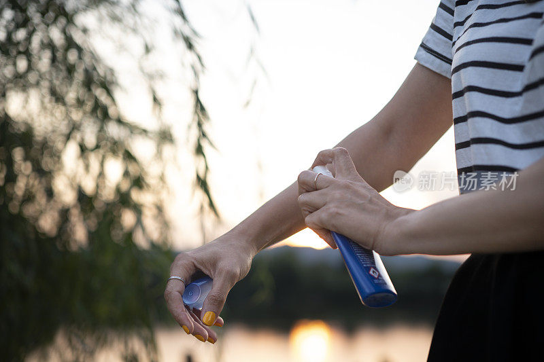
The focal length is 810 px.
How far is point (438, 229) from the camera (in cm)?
81.7
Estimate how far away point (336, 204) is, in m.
0.886
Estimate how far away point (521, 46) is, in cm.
84.6
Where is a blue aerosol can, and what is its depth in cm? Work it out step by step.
Position in the image: (364, 267)
Edge pixels: (313, 168), (384, 305)
Apparent span = √((384 − 313)² + (305 − 168)²) = 154 px
Real span ≈ 16.5 cm
Distance from the camera = focal length × real span / apparent span = 810 × 16.5 / 154 = 86.8 cm
